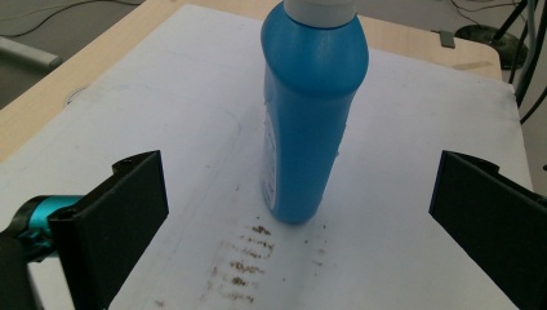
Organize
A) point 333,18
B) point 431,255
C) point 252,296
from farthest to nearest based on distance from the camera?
point 431,255
point 252,296
point 333,18

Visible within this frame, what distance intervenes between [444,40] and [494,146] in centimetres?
20.7

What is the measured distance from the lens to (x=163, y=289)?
0.214 metres

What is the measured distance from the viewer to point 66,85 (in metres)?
0.363

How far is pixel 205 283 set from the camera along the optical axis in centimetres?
21.8

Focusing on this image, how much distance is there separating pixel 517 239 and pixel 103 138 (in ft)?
1.086

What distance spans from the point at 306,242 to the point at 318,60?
166 mm

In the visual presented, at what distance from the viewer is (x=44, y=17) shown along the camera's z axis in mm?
1367

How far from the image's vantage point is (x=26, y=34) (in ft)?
4.235

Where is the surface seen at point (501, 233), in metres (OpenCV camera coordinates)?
(0.058, 0.020, 0.071)

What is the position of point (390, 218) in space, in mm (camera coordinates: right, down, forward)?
(107, 58, 256)

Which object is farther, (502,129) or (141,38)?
(141,38)

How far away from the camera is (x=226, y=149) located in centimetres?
29.3

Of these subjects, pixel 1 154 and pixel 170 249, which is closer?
pixel 170 249

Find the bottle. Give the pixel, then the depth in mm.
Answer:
[310,109], 137 mm

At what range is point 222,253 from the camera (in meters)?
0.232

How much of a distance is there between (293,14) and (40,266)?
10.38 inches

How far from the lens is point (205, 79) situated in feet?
1.160
